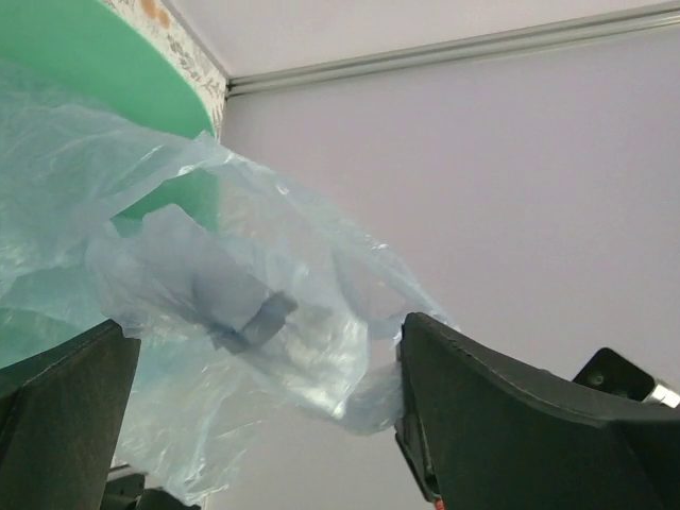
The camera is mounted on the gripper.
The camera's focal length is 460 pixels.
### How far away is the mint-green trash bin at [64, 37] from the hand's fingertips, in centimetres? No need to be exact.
22 centimetres away.

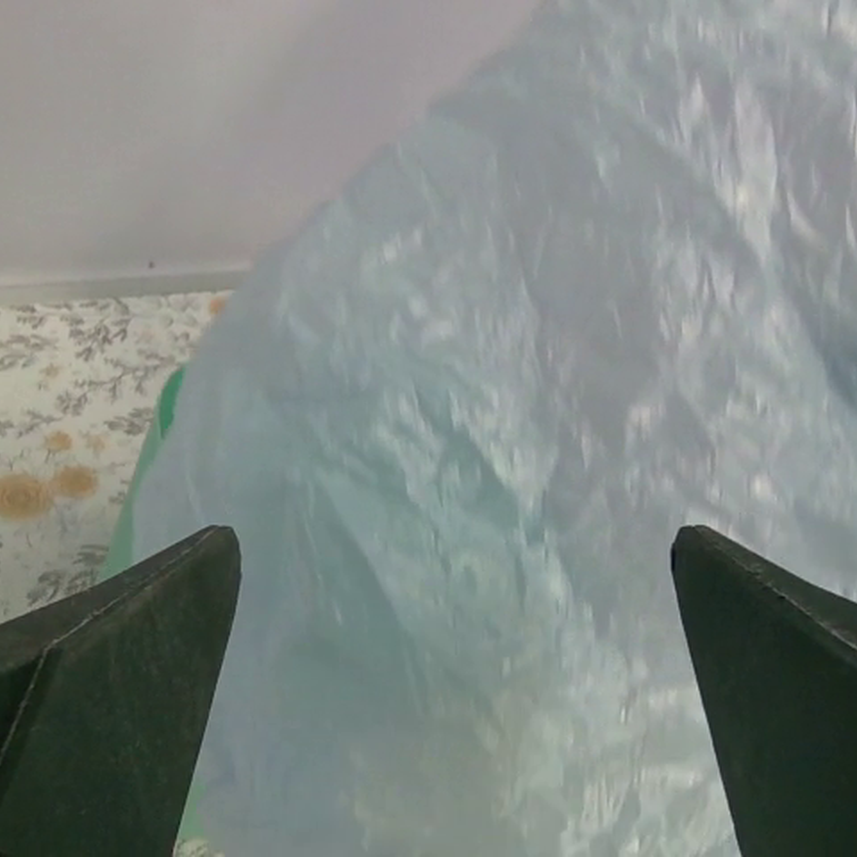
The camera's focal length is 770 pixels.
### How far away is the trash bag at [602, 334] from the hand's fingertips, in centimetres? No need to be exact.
7 centimetres away.

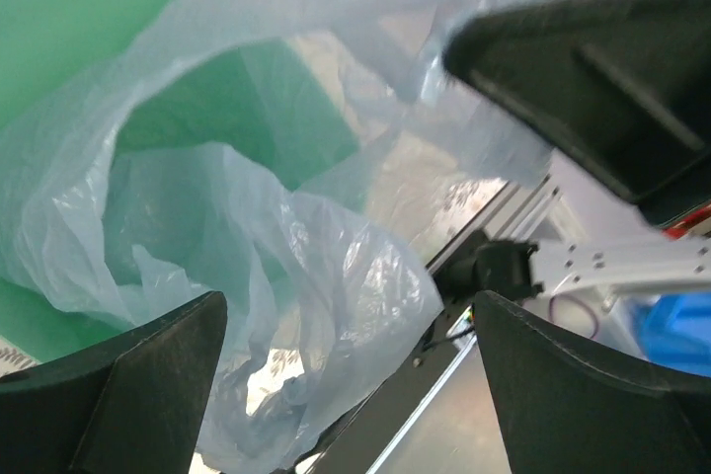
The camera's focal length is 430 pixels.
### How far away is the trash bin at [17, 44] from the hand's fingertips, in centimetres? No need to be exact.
24 centimetres away.

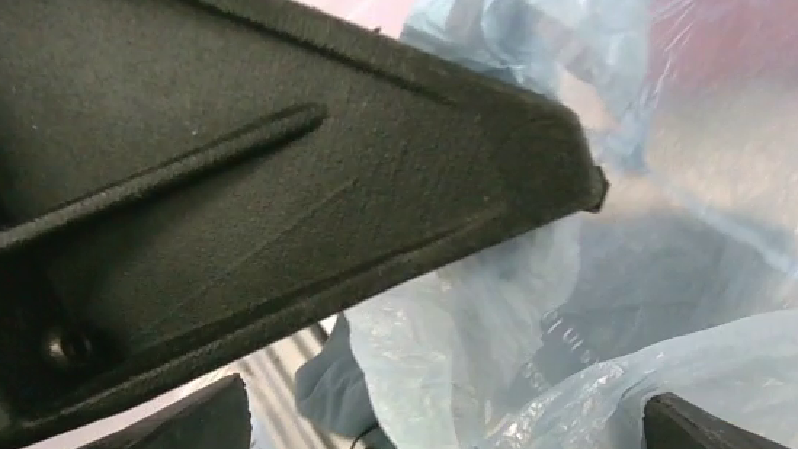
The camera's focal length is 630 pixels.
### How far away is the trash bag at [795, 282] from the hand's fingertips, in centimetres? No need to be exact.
34 centimetres away.

